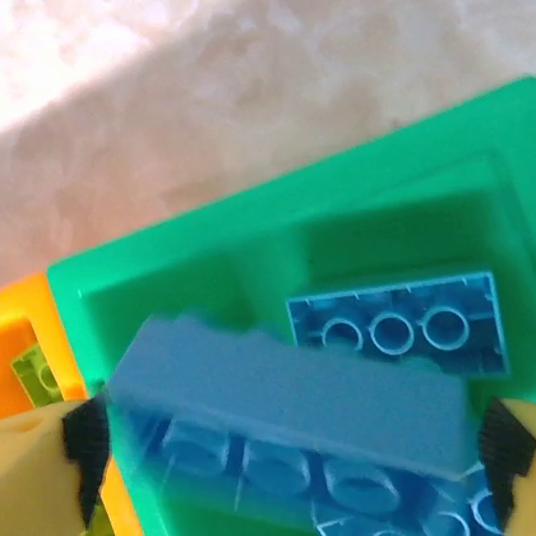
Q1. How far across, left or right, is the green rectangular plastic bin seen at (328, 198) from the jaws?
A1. Right: 0.007m.

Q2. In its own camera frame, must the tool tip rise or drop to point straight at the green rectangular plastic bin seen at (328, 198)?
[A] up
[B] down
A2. [A]

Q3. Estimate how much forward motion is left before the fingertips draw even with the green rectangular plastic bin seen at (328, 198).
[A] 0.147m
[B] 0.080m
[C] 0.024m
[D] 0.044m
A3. [C]

